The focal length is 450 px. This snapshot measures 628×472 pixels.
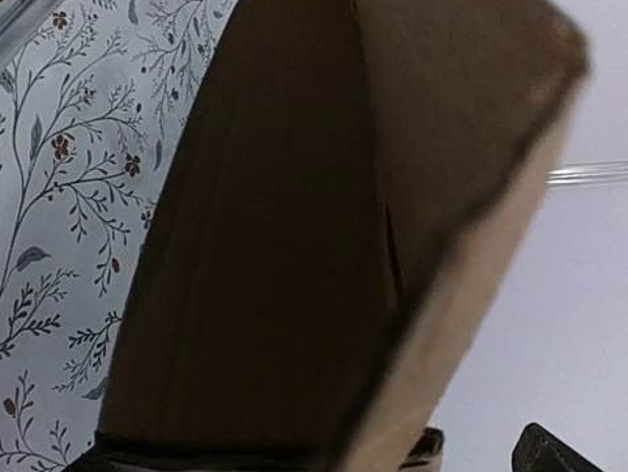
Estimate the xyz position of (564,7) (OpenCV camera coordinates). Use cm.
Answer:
(37.8, -34.4, 53.8)

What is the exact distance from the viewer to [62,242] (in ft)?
0.850

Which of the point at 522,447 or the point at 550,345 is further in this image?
the point at 550,345

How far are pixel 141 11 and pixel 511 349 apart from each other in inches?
29.21

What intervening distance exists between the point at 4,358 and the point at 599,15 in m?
0.810

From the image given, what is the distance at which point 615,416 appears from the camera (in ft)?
1.935

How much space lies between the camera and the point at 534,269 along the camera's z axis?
779 mm

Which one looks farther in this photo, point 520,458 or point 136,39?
point 136,39

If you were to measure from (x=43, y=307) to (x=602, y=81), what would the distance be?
0.847 m

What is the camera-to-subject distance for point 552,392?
652 mm

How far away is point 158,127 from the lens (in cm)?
36.8

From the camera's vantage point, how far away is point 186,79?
0.412 m

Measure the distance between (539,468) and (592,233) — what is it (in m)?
0.866

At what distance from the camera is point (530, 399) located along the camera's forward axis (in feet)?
2.162

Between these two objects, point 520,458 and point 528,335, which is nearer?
point 520,458

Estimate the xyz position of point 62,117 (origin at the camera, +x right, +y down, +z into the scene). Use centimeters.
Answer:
(-17.0, -8.0, 26.1)

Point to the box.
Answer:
(265,259)

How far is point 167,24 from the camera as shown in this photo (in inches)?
15.01
